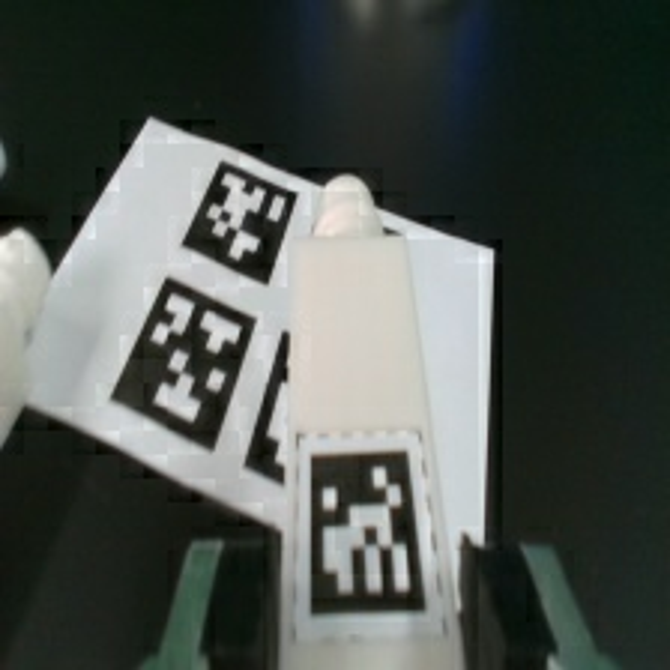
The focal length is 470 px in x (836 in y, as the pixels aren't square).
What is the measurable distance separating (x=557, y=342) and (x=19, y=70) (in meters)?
0.34

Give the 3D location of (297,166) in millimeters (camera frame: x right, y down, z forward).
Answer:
(-25, -56, 285)

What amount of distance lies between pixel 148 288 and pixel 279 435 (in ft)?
0.28

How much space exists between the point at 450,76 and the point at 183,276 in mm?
211

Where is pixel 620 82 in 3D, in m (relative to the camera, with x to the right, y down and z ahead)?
(0.215, -0.106, 0.362)

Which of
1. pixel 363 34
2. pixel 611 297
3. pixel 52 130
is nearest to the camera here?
pixel 611 297

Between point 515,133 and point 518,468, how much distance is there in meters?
0.16

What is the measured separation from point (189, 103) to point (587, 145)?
264 millimetres

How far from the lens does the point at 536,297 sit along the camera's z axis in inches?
9.86

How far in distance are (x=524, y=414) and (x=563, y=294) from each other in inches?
2.36

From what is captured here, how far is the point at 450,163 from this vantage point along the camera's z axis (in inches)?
11.71

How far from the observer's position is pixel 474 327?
0.781ft

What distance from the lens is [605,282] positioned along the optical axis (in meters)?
0.26

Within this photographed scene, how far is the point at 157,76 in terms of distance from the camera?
315 mm

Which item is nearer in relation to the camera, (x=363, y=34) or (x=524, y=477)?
(x=524, y=477)

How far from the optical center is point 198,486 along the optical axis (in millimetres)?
190

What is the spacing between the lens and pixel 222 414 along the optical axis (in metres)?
0.20

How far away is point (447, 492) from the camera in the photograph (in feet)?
0.65

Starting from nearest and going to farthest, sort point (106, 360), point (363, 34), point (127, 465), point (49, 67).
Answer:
point (127, 465), point (106, 360), point (49, 67), point (363, 34)

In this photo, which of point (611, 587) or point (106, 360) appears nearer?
point (611, 587)

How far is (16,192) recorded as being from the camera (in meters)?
0.26

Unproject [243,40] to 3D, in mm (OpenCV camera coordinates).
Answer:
(-70, -119, 345)
